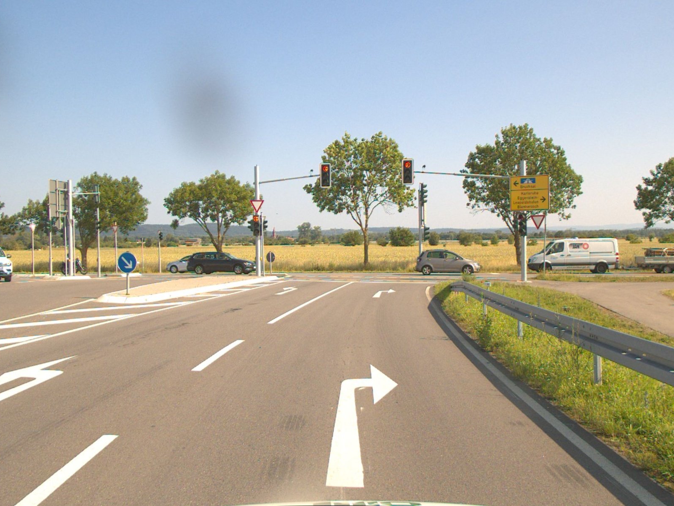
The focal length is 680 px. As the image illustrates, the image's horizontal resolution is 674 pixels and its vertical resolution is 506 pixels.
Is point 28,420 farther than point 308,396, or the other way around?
point 308,396

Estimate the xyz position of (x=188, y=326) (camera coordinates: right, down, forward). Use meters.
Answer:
(-3.01, 1.42, 13.82)

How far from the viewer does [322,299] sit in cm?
2214

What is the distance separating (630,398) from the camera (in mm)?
6342

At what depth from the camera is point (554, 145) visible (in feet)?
199

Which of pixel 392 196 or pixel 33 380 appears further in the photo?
pixel 392 196

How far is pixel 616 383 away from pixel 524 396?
0.97 m

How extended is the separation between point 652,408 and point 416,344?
563 centimetres

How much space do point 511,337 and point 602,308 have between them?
1496 cm

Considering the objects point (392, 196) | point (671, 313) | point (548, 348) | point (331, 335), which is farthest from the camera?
point (392, 196)

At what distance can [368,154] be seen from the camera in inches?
2468

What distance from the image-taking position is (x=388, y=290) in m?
27.4

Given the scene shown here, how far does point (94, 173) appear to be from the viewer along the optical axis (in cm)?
7119

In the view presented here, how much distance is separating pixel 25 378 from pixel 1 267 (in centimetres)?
2576

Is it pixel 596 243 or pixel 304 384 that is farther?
pixel 596 243

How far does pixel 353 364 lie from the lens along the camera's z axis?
9.40 metres

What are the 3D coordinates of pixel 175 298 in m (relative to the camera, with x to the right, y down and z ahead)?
(-5.17, 1.40, 21.78)

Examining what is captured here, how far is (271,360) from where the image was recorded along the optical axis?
377 inches

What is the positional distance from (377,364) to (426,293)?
55.6 ft

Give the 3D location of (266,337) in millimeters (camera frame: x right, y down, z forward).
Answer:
(-1242, 1418, 11936)

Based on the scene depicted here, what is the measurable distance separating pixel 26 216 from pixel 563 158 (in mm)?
52601

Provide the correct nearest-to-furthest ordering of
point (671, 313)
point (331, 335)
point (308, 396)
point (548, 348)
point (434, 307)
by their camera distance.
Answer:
point (308, 396) < point (548, 348) < point (331, 335) < point (434, 307) < point (671, 313)

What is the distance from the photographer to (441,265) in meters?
43.8
